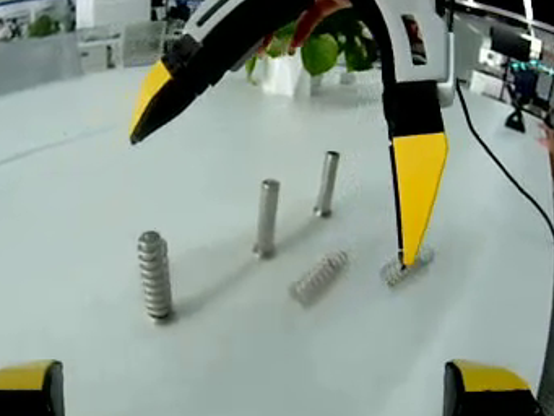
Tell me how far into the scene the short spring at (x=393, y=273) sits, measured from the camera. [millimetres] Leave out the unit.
233

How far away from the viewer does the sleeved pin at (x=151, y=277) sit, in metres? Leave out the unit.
0.17

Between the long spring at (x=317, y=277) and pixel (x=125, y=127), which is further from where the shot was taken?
pixel (x=125, y=127)

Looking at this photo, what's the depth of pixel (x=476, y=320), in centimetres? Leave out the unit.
21

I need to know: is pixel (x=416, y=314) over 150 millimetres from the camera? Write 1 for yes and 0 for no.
1

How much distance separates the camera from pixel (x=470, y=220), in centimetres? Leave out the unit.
33

